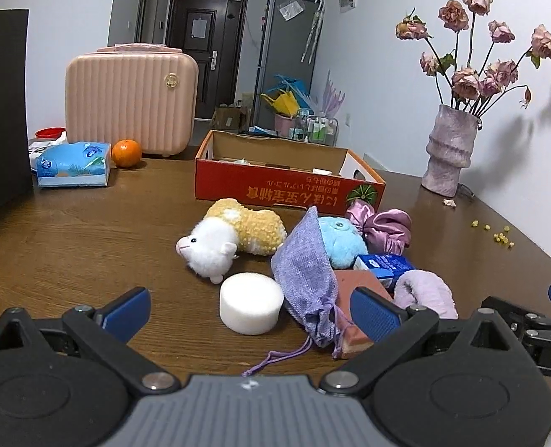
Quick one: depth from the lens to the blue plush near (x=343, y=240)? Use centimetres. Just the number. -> 40.6
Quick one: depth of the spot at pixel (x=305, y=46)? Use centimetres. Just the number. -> 285.6
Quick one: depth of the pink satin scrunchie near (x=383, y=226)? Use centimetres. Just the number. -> 42.7
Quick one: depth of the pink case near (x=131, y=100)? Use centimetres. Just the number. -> 58.7
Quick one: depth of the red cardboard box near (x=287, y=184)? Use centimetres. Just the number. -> 51.3
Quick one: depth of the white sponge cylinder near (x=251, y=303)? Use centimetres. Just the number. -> 27.7
